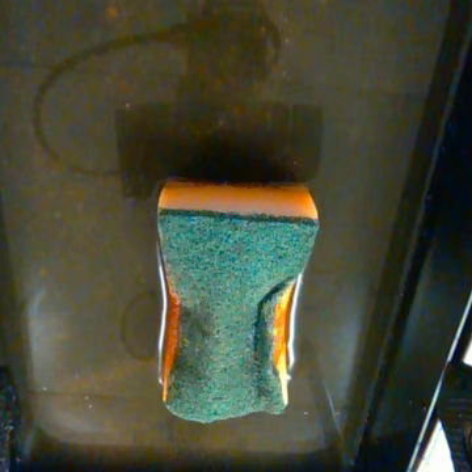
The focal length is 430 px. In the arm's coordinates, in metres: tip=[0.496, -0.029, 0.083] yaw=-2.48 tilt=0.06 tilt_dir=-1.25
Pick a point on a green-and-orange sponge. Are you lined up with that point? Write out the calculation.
Green-and-orange sponge: at (230, 315)
Where the gripper would land: (226, 274)
Error right in the image ≈ 0.001 m
Error up in the image ≈ -0.018 m
Image right, in the arm's axes = (cos(yaw), sin(yaw)) = (cos(-2.48), sin(-2.48)) = (-0.789, -0.614)
Image up, in the arm's axes = (-sin(yaw), cos(yaw)) = (0.614, -0.789)
Move = error right × image right + error up × image up = 0.001 × (-0.789, -0.614) + (-0.018) × (0.614, -0.789) = (-0.012, 0.014) m
Target = tip + move = (0.496, -0.029) + (-0.012, 0.014) = (0.484, -0.015) m
Distance to move = √((-0.012)² + 0.014²) = 0.018 m
Lined up (within 0.02 m)? 0.018 < 0.02, so yes
